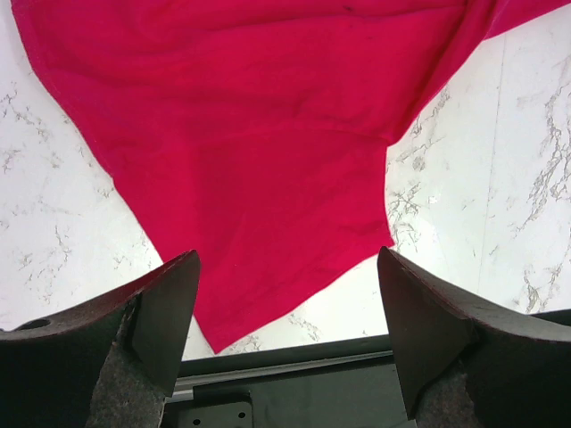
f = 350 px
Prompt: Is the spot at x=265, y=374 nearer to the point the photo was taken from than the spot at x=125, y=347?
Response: no

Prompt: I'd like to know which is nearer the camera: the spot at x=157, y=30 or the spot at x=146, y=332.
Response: the spot at x=146, y=332

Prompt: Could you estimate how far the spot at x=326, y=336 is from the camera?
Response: 33.3 cm

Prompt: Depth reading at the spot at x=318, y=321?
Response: 32.8 cm

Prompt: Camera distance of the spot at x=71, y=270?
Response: 27.2 cm

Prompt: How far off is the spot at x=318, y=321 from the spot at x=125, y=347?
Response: 26.2 cm

